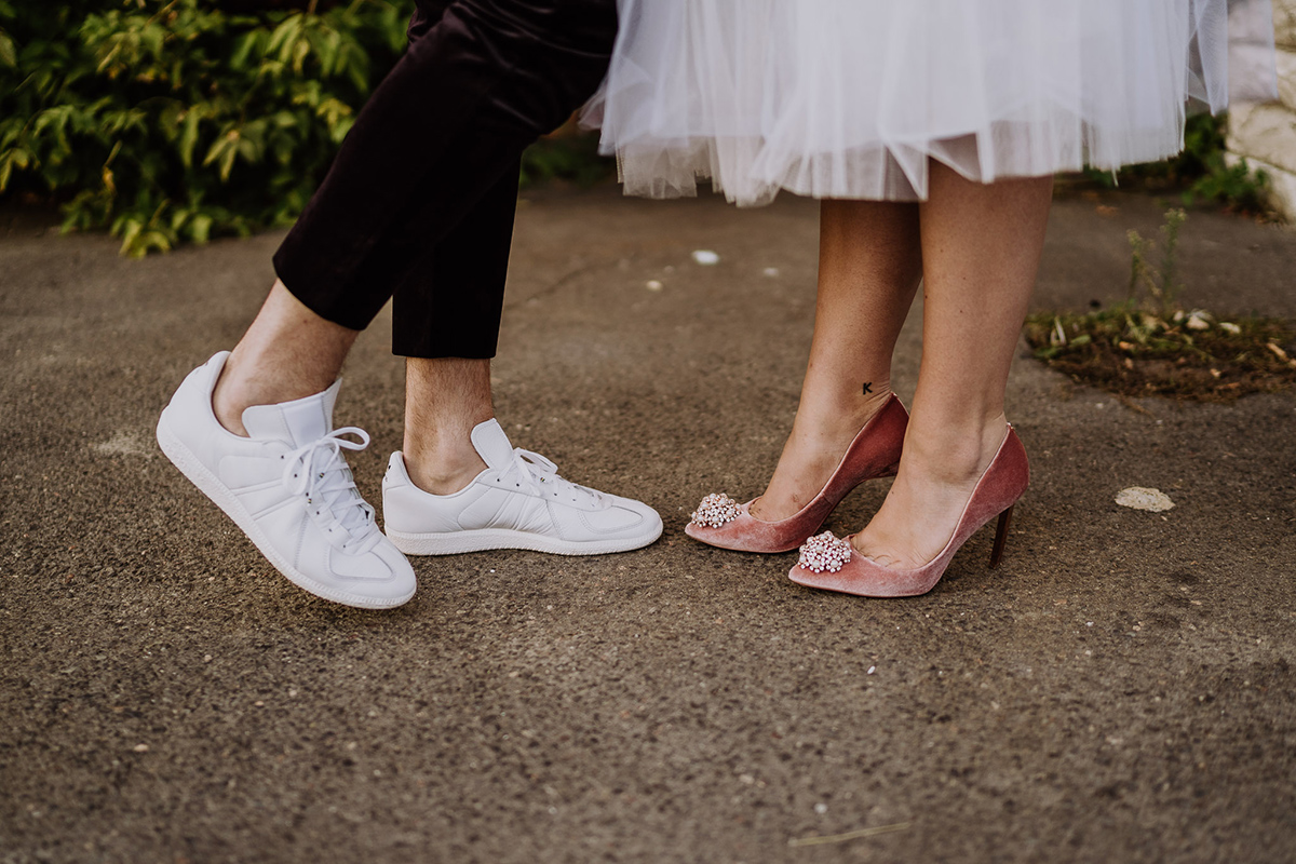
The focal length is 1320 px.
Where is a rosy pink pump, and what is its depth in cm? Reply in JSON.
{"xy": [892, 582], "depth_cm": 120.6}
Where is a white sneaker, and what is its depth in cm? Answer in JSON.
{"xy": [512, 508], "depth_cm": 129.0}
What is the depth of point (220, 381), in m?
1.131
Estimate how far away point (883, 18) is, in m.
1.031
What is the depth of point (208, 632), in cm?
117.7
